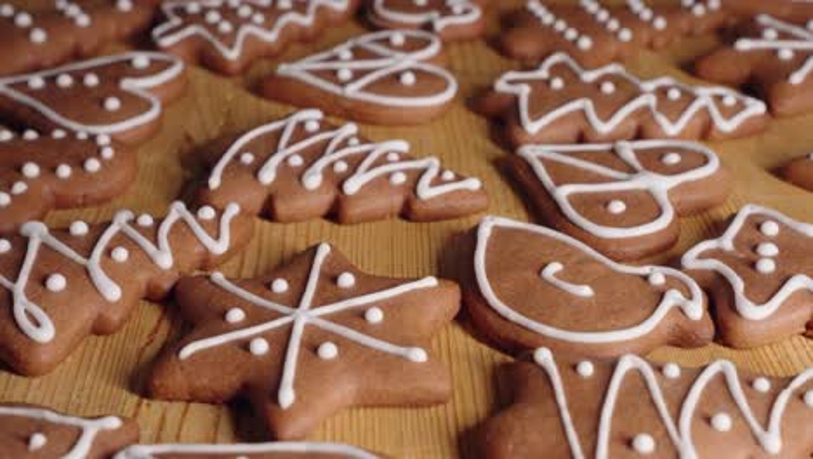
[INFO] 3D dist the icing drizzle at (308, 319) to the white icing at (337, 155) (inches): 3
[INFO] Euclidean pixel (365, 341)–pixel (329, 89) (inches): 4
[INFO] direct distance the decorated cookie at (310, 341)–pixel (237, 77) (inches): 5
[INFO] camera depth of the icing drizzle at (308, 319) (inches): 15
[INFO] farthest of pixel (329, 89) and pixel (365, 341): pixel (329, 89)
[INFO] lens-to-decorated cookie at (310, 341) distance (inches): 15
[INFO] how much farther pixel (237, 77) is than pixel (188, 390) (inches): 4
